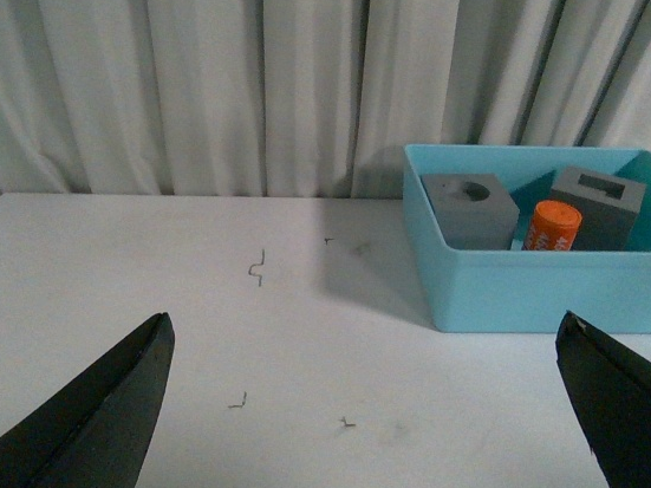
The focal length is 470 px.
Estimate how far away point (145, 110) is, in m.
0.609
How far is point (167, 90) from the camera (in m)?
0.579
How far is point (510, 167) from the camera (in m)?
0.605
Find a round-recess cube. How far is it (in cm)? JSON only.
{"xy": [469, 209], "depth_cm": 49.5}
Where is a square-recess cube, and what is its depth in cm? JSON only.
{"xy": [597, 206], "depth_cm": 51.4}
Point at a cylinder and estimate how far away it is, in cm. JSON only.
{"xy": [552, 226], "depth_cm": 47.0}
